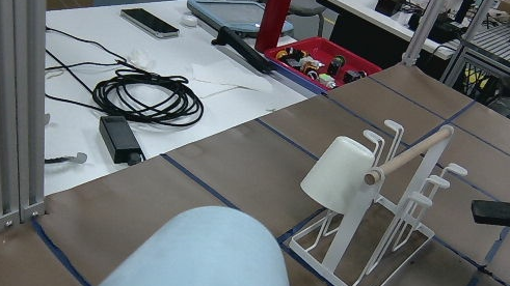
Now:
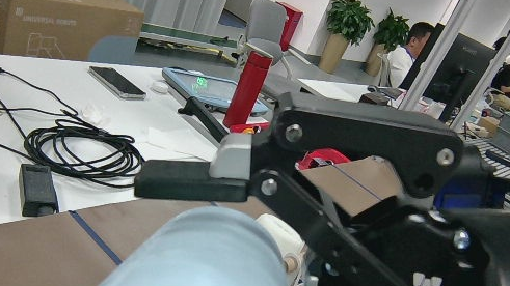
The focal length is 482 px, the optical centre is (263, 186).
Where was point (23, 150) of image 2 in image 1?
[94, 104]
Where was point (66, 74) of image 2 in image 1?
[102, 21]
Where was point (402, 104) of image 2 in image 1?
[429, 6]
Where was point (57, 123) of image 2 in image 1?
[117, 73]
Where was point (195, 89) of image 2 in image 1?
[223, 18]
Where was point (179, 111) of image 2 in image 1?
[212, 42]
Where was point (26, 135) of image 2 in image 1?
[92, 89]
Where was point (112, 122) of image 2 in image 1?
[158, 64]
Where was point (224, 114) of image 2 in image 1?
[255, 39]
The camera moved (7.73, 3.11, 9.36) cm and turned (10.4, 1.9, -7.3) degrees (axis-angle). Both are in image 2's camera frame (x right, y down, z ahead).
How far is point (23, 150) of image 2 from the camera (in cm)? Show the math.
Same point in image 1: (94, 104)
Lens distortion: small
With the camera's turn undone = (94, 104) rotated by (-10.4, -1.9, 7.3) degrees = (85, 170)
Shift in x = 85 − 23 = 62 px
Pixels from centre = 85 − 263 = -178 px
Depth = (focal length × move right − pixels from centre × move ahead) ÷ shift = (482 × 7.73 − (-178) × 9.36) ÷ 62 = (3725.86 − (-1666.08)) ÷ 62 = 5391.94 ÷ 62 = 87.0 cm
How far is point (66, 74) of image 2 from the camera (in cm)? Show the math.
Same point in image 1: (102, 21)
Lens distortion: small
With the camera's turn undone = (102, 21) rotated by (-10.4, -1.9, 7.3) degrees = (108, 93)
Shift in x = 108 − 66 = 42 px
Pixels from centre = 108 − 263 = -155 px
Depth = (focal length × move right − pixels from centre × move ahead) ÷ shift = (482 × 7.73 − (-155) × 9.36) ÷ 42 = (3725.86 − (-1450.8)) ÷ 42 = 5176.66 ÷ 42 = 123.3 cm
